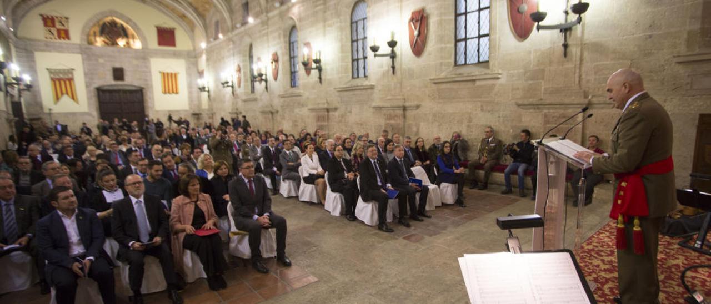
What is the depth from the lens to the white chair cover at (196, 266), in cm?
395.1
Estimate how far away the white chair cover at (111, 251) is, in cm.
438.3
